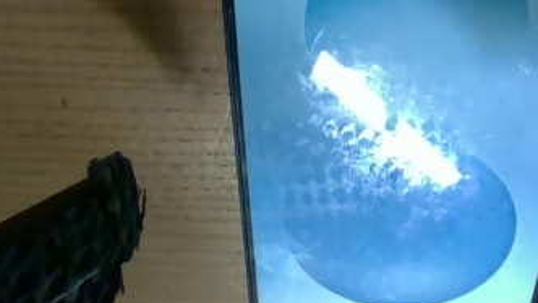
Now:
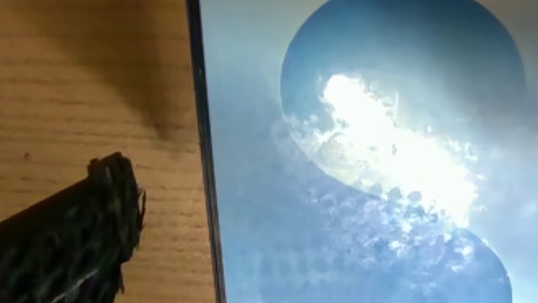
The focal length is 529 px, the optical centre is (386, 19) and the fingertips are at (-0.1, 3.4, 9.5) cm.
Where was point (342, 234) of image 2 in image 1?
[360, 164]
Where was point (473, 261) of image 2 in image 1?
[481, 187]
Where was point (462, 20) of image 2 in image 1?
out of view
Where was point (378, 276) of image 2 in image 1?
[393, 204]
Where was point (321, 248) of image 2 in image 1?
[341, 179]
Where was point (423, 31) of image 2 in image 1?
out of view
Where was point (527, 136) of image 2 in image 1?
[530, 68]
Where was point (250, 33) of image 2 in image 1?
out of view
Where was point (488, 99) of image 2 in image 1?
[494, 33]
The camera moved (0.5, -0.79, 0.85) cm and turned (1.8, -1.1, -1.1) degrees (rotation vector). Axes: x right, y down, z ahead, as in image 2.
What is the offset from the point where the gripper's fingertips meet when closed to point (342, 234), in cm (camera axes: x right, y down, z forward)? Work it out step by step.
Match in image 1: (360, 164)
Lens distortion: small
With the camera's turn undone = (360, 164) rotated by (-1.8, 1.1, 1.1) degrees = (367, 181)
Disparity in y = 181 - 234 = -53 px
Pixels from centre = 181 - 19 = 162 px
Depth = (focal length × move down - pixels from centre × move ahead) / disparity = (529 × (-0.79) - 162 × 0.85) / (-53) = (-417.91 - 137.7) / (-53) = -555.61 / (-53) = 10.5 cm
Right of the camera = (x - centre x) × depth / focal length = (342 - 386) × 10.5 / 529 = -0.9 cm
Down from the camera = (y - centre y) × depth / focal length = (234 - 19) × 10.5 / 529 = 4.3 cm
From the fingertips = (right, down, depth) - fingertips = (-0.9, 4.3, 10.5) - (-0.1, 3.4, 9.5) = (-0.8, 0.9, 1.0) cm
Between the fingers? maybe
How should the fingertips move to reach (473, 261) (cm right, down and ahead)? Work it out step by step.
Match in image 1: (481, 187)
Lens distortion: small
With the camera's turn undone = (481, 187) rotated by (-1.8, 1.1, 1.1) degrees = (489, 208)
Disparity in y = 208 - 261 = -53 px
Pixels from centre = 208 - 19 = 189 px
Depth = (focal length × move down - pixels from centre × move ahead) / disparity = (529 × (-0.79) - 189 × 0.85) / (-53) = (-417.91 - 160.65) / (-53) = -578.56 / (-53) = 10.9 cm
Right of the camera = (x - centre x) × depth / focal length = (473 - 386) × 10.9 / 529 = 1.8 cm
Down from the camera = (y - centre y) × depth / focal length = (261 - 19) × 10.9 / 529 = 5.0 cm
From the fingertips = (right, down, depth) - fingertips = (1.8, 5.0, 10.9) - (-0.1, 3.4, 9.5) = (1.9, 1.6, 1.4) cm
Between the fingers? no
